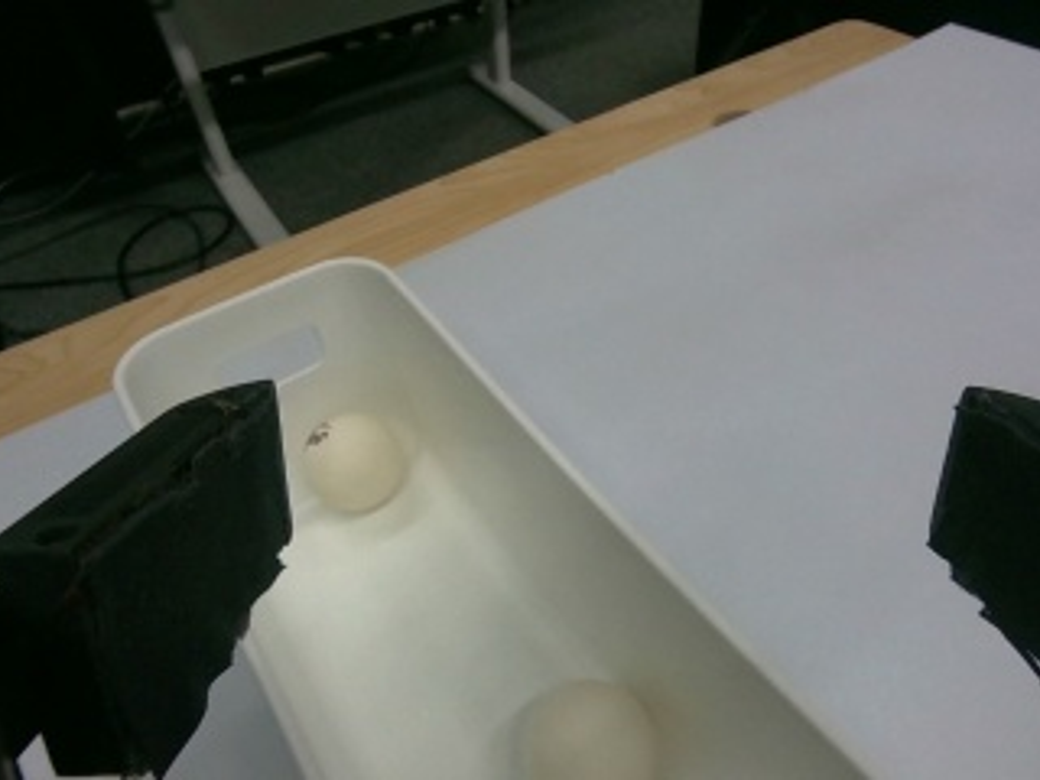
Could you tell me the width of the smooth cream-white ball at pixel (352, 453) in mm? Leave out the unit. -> 37
